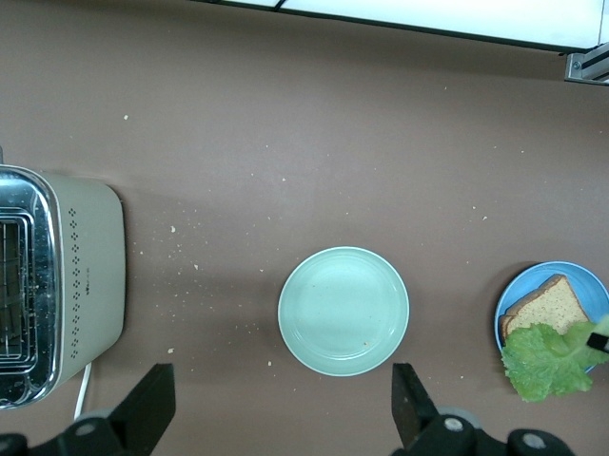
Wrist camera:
**To get rid of the toaster with a single half-width crop, which side should I cut away, left or right?**
left

**To keep the toaster in view, which half of the photo should you cover, the left or right?**
right

